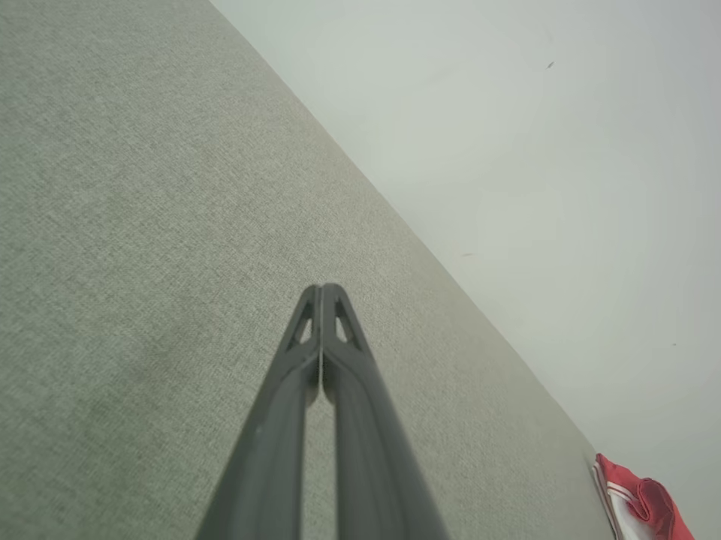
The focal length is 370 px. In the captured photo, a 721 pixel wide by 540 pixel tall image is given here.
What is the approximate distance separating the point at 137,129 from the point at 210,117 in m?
0.065

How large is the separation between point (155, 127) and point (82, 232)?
0.091 meters

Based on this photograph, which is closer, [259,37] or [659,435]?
[259,37]

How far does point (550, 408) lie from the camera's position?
1.730ft

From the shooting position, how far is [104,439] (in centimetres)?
11.2

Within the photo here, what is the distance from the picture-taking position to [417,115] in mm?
569

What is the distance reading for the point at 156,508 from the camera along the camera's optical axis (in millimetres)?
115

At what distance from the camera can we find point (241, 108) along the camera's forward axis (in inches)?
11.15

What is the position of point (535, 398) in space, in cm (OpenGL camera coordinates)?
(22.6, -16.8, -48.9)

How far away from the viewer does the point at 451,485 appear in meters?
0.240

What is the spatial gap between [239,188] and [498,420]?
0.301 metres

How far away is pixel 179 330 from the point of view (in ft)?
0.494

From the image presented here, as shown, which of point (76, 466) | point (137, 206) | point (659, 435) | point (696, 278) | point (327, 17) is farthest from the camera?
point (659, 435)

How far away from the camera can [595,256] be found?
0.661m

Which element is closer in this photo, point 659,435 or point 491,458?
point 491,458

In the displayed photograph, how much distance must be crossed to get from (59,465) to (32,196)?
10.4cm

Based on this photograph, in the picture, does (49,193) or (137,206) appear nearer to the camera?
(49,193)

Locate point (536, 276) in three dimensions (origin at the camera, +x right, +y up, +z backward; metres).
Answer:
(0.314, -0.012, -0.690)

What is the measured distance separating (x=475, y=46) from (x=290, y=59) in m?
0.259

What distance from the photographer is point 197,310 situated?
161 millimetres

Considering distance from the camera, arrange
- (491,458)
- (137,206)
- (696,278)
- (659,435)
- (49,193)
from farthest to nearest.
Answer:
(659,435) > (696,278) > (491,458) > (137,206) > (49,193)

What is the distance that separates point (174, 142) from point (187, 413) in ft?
0.505

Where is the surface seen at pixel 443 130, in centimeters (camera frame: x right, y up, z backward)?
(12.4, 21.1, -57.7)
